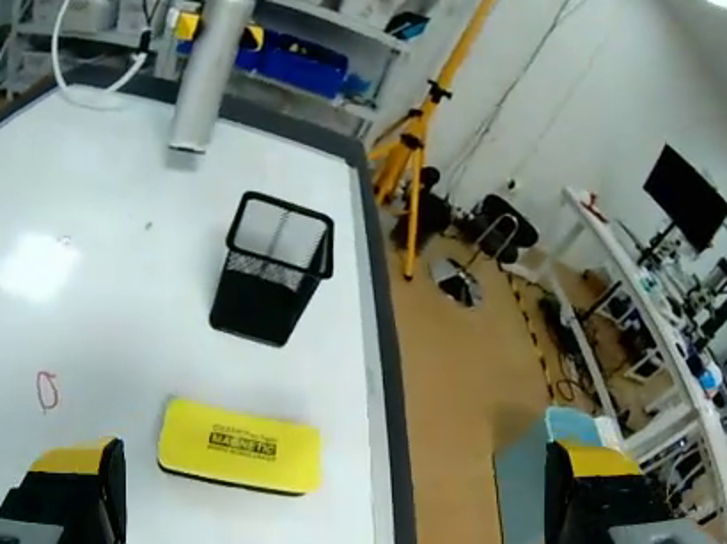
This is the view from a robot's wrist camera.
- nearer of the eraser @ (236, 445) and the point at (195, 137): the eraser @ (236, 445)
